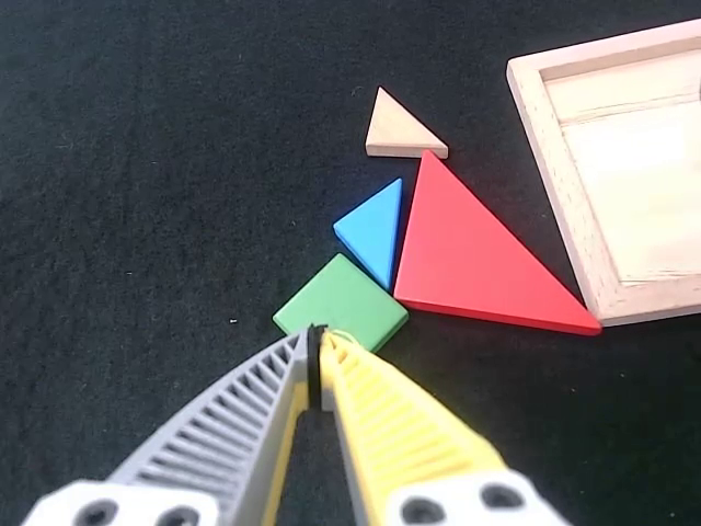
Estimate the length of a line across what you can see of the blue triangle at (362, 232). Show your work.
Physical size ≈ 2.4 cm
Endpoints: (334, 230), (398, 235)
Size in the image = √((398 − 334)² + (235 − 230)²) = 64 px
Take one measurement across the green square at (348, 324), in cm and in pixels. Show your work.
Physical size ≈ 3.5 cm
Endpoints: (306, 282), (376, 352)
Size in the image = √((376 − 306)² + (352 − 282)²) = 99 px
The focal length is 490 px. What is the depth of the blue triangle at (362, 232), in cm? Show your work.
Distance from the camera = focal length × physical size ÷ size in the image = 490 × 2.4 ÷ 64 = 18.4 cm
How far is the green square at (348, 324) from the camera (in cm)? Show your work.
Distance from the camera = focal length × physical size ÷ size in the image = 490 × 3.5 ÷ 99 = 17.3 cm
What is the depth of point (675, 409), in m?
0.14
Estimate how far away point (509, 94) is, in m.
0.20
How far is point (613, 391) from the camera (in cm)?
14.9
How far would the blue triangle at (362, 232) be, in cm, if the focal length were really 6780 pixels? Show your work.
Distance from the camera = focal length × physical size ÷ size in the image = 6780 × 2.4 ÷ 64 = 254.2 cm
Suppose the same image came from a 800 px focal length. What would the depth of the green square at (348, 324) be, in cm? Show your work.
Distance from the camera = focal length × physical size ÷ size in the image = 800 × 3.5 ÷ 99 = 28.3 cm
